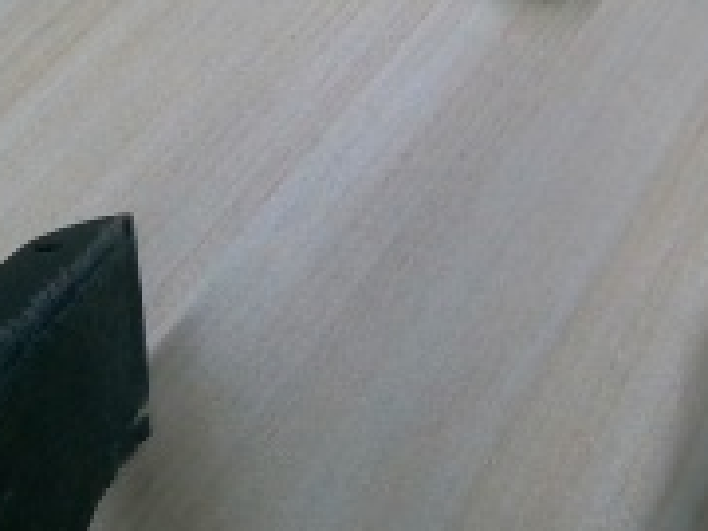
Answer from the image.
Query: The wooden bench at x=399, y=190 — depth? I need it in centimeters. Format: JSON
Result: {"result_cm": 11.6}
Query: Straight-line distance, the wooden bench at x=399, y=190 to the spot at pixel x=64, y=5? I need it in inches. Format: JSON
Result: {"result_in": 2.4}
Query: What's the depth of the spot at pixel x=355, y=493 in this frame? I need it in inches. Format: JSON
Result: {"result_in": 4.0}
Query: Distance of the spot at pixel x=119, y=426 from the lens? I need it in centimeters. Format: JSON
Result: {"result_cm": 8.6}
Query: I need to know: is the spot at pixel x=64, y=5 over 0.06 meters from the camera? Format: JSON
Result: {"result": true}
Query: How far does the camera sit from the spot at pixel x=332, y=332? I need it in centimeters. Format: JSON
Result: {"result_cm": 10.9}
